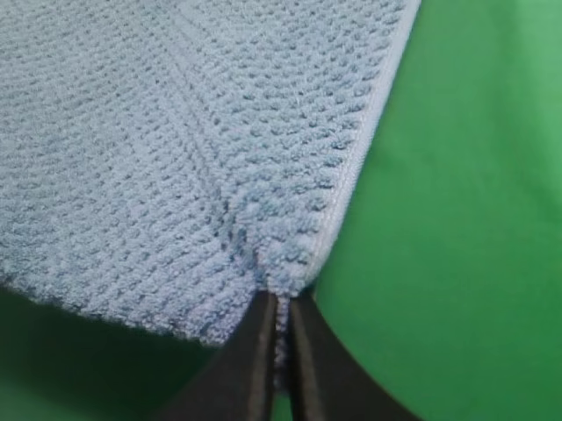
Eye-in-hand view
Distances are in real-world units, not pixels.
Euclidean the spot at (417,58)–the spot at (449,21): 0.027 meters
camera-to-spot at (449,21) distance: 0.244 meters
the spot at (467,91) → the spot at (398,165) length: 0.053 meters
camera range to the spot at (347,263): 0.234 meters
the spot at (467,91) distance from viewpoint: 0.234 meters
the spot at (347,263) to the spot at (464,49) dist: 0.133 meters
distance camera to the spot at (464,49): 0.239 meters
camera depth of the spot at (411,157): 0.236 meters
